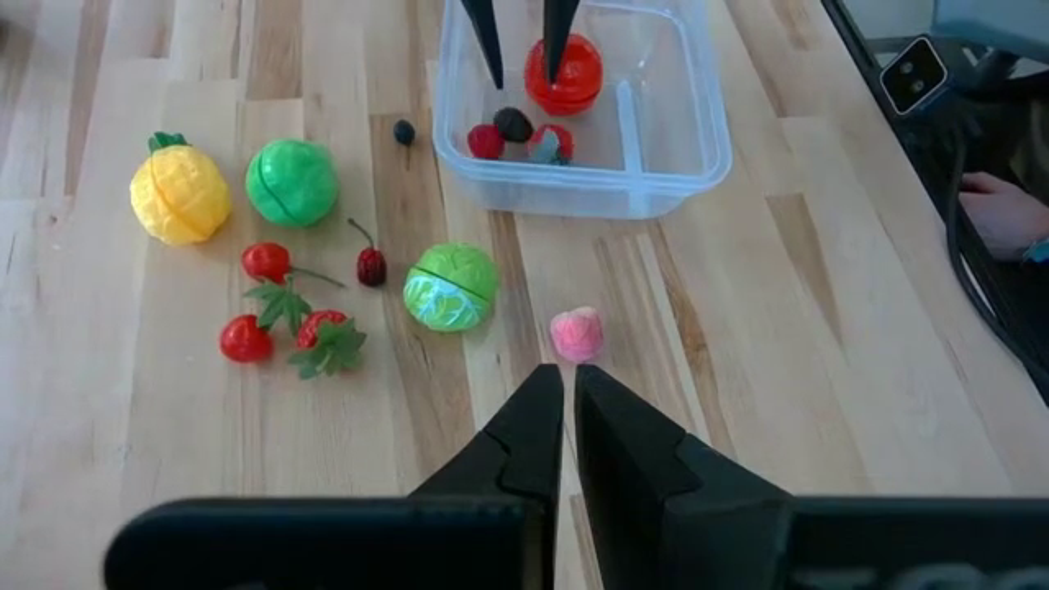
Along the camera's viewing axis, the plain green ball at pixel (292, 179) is twelve inches out.
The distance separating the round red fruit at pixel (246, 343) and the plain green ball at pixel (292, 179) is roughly four inches.
